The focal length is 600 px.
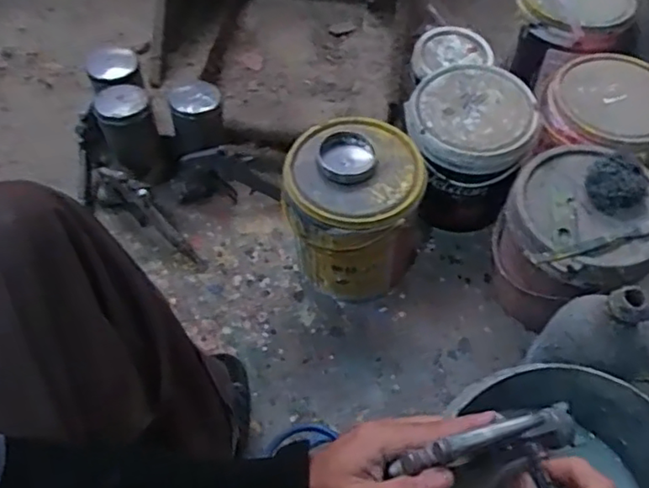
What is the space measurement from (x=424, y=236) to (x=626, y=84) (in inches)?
14.68

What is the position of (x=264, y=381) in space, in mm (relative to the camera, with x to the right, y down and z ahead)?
(-84, 195, 855)

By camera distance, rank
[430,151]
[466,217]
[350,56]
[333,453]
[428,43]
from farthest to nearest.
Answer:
[350,56]
[428,43]
[466,217]
[430,151]
[333,453]

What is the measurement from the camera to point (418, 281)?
36.49 inches

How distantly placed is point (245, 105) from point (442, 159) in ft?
1.529

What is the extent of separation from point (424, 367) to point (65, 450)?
1.773 feet

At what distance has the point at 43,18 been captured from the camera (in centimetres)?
137.0

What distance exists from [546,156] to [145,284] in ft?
1.730

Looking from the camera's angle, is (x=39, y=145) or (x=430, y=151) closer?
(x=430, y=151)

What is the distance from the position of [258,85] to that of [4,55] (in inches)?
19.95

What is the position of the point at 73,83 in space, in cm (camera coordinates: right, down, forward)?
(-47.9, -30.6, 119.0)

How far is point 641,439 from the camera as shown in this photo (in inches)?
23.19

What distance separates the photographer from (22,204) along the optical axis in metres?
0.502

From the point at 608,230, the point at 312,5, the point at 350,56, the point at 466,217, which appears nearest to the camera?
the point at 608,230

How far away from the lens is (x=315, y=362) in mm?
868

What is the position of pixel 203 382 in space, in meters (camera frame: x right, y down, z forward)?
(-0.129, 0.149, 0.654)

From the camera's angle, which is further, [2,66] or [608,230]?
[2,66]

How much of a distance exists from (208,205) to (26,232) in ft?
1.746

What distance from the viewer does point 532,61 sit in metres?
1.020

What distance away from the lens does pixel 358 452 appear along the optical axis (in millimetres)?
385

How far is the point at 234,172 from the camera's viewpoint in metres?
0.987

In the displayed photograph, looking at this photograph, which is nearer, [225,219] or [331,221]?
[331,221]

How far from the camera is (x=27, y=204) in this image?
0.503 meters
